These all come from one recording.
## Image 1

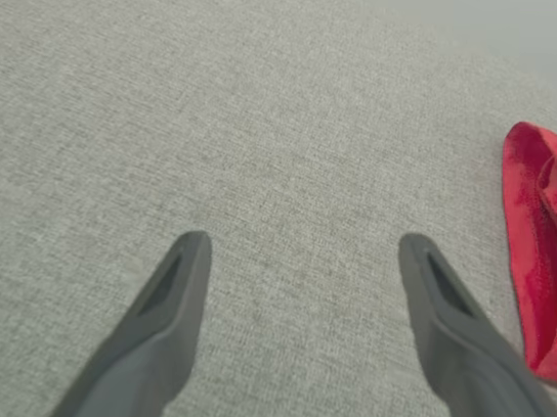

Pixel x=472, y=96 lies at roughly 31.1cm from the camera.
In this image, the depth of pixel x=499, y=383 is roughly 6.7cm.
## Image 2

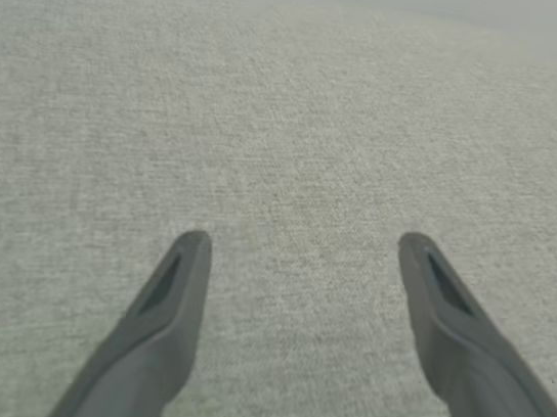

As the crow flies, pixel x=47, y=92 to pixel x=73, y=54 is 3.1cm.
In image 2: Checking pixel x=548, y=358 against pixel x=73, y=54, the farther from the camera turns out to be pixel x=73, y=54.
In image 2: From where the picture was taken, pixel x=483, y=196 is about 19.9cm away.
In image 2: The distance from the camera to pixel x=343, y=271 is 15.6cm.
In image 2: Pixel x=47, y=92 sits 19.3cm from the camera.
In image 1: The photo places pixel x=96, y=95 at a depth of 21.2cm.
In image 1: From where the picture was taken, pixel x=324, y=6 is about 35.2cm away.
